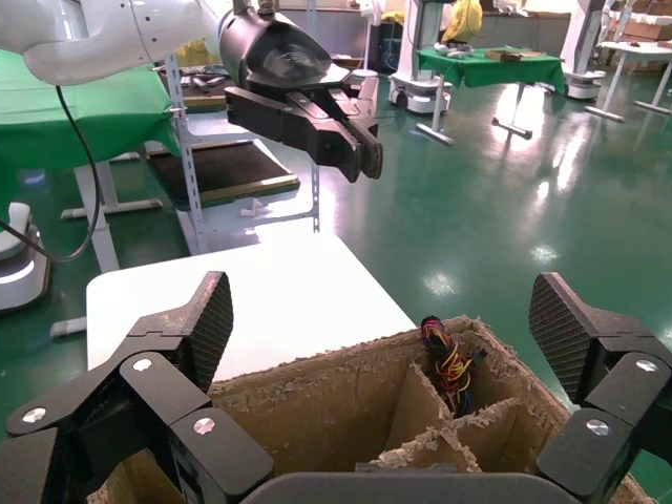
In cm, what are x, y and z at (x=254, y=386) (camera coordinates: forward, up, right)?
(43.9, -12.9, -7.8)

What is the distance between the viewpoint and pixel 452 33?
6194 millimetres

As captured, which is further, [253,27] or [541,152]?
[541,152]

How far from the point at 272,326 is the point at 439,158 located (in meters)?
3.021

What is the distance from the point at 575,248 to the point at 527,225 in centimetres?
31.3

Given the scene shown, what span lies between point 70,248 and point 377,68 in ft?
14.863

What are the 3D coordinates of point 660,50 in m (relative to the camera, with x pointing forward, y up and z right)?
(4.975, 2.248, 3.632)

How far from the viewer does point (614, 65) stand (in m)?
5.955

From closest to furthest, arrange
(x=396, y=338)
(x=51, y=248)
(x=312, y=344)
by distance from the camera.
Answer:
(x=396, y=338)
(x=312, y=344)
(x=51, y=248)

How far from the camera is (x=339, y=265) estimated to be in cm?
109.7

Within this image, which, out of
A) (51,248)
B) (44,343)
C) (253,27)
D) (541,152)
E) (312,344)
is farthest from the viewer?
(541,152)

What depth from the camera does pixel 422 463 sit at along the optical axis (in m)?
0.412

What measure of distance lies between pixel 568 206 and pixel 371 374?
2.986 meters

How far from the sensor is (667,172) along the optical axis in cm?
359.3

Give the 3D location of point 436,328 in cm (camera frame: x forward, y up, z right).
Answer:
(46.7, -7.8, 10.3)

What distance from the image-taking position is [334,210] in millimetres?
2829

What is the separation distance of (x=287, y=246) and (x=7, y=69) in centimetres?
142.5

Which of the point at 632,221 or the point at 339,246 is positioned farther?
the point at 632,221

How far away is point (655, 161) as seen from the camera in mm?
3784

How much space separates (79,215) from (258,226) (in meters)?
1.270

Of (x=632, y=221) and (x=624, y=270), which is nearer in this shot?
(x=624, y=270)

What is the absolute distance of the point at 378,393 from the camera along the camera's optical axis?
0.499m

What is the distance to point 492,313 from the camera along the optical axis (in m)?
2.064
